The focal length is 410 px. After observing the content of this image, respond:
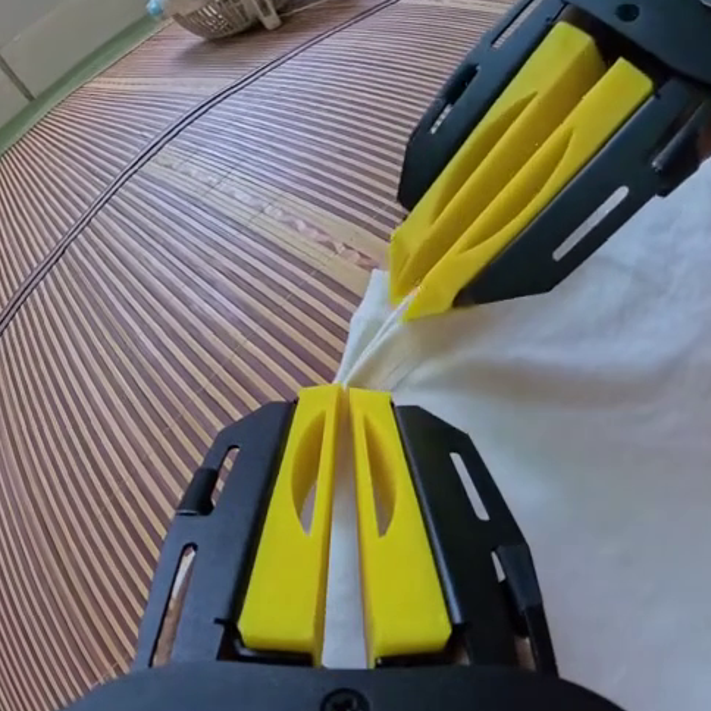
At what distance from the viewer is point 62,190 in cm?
50.7

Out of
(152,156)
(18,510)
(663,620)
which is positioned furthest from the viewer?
(152,156)

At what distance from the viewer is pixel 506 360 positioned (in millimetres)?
223

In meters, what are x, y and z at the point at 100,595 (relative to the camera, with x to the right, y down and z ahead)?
(-0.173, 0.160, 0.216)

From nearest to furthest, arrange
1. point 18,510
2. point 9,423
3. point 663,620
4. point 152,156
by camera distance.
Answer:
point 663,620 < point 18,510 < point 9,423 < point 152,156

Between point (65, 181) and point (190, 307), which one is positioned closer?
point (190, 307)

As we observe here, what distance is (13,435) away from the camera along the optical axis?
30.4cm

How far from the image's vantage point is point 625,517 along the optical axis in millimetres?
180

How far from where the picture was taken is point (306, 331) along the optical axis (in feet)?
0.885

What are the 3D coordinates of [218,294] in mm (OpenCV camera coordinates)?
(-104, -48, 304)

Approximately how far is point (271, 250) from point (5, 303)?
0.403 m

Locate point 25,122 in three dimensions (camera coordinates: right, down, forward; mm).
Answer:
(-949, -715, 868)

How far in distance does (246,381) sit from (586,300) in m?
0.223

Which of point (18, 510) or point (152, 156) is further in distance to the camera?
point (152, 156)

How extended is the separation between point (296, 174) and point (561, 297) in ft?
0.813

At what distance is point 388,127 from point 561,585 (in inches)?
15.20

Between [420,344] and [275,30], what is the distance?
71.2 cm

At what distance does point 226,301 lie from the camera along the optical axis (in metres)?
0.299

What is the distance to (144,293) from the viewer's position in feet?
1.082

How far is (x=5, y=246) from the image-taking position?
49.1 cm

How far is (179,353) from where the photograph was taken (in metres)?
0.287

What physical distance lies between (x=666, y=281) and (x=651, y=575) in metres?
0.187

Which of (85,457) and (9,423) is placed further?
(9,423)
